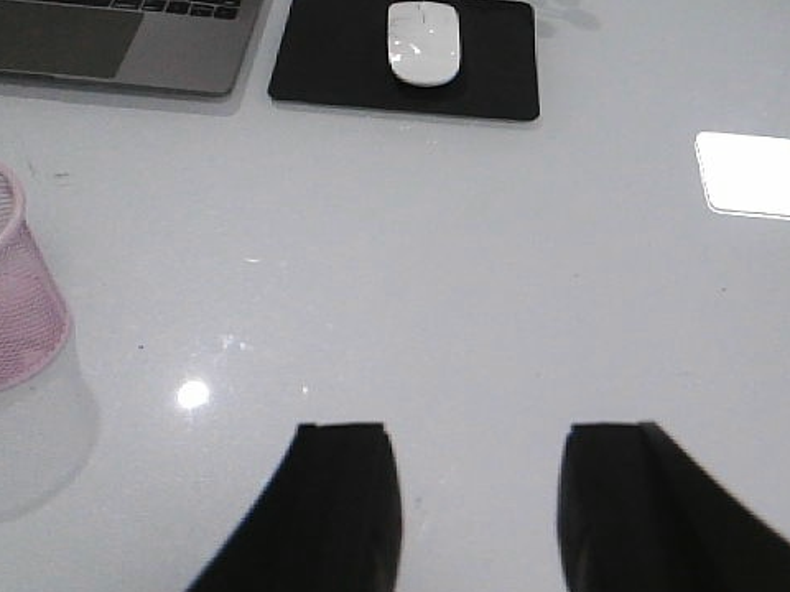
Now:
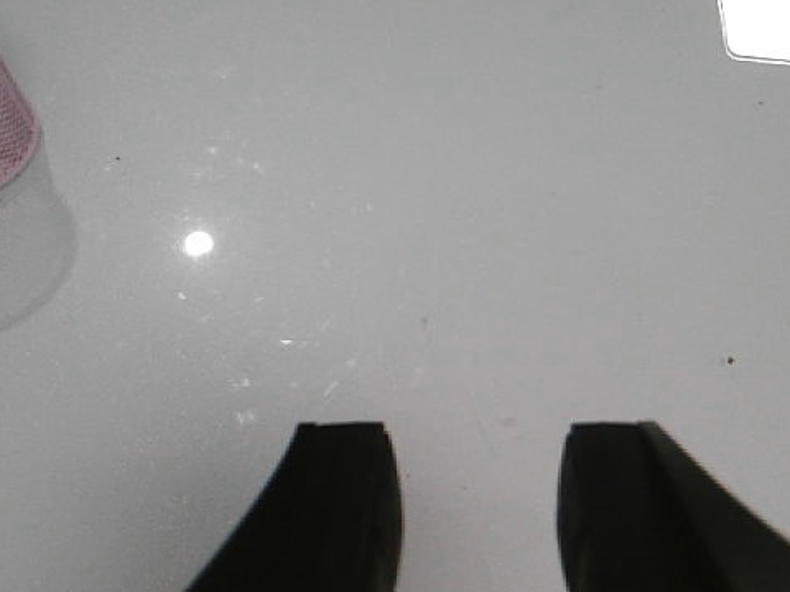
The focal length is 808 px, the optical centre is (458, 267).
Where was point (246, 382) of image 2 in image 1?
hidden
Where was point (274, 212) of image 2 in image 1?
[281, 392]
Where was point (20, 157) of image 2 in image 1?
[53, 347]
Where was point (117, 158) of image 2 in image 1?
[140, 344]
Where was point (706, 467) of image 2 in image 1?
out of view
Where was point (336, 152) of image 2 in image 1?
[339, 333]
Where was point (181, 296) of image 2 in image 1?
[194, 475]
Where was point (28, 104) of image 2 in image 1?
[63, 297]
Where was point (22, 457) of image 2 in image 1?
out of view
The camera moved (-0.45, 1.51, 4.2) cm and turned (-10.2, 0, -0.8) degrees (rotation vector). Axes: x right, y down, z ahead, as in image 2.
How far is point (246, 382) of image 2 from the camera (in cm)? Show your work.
In image 1: hidden, so can't triangulate
Depth ≈ 36.9 cm
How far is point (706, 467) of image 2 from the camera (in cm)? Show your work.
In image 1: out of view, so can't triangulate
Depth ≈ 36.8 cm
